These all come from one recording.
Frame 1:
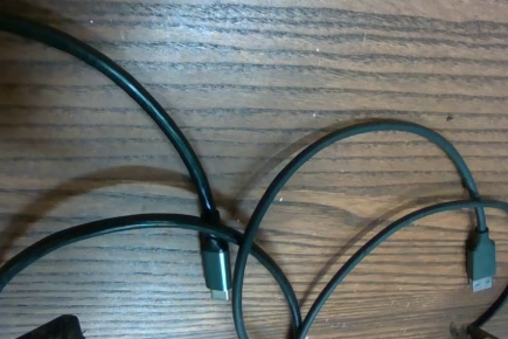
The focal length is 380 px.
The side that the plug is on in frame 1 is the right.
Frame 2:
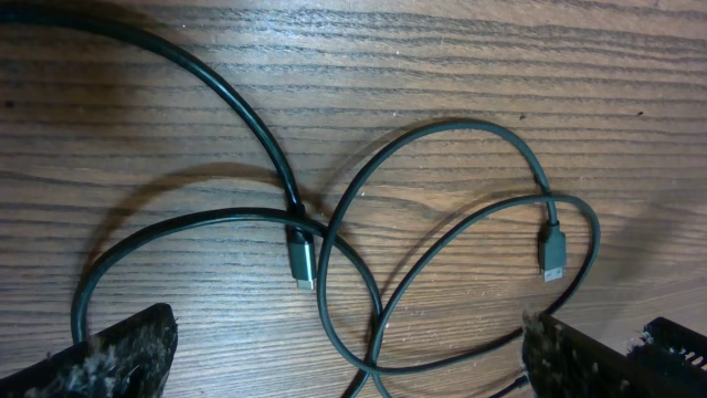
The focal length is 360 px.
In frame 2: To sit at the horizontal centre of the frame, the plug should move left.
